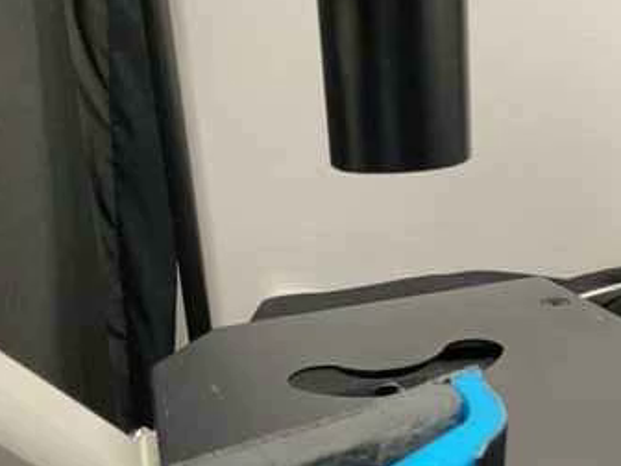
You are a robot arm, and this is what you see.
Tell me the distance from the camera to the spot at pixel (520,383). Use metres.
The camera sees the spot at pixel (520,383) at a depth of 0.284 m.
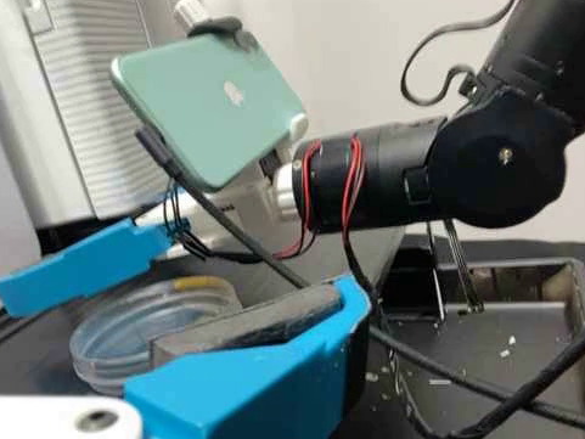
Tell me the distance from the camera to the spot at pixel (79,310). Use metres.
The camera sees the spot at pixel (79,310) at a depth of 0.374 m.
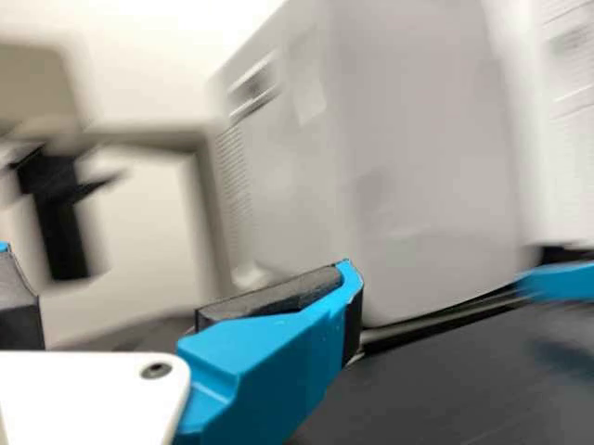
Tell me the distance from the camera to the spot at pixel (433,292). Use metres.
The camera sees the spot at pixel (433,292) at a depth of 0.391 m.
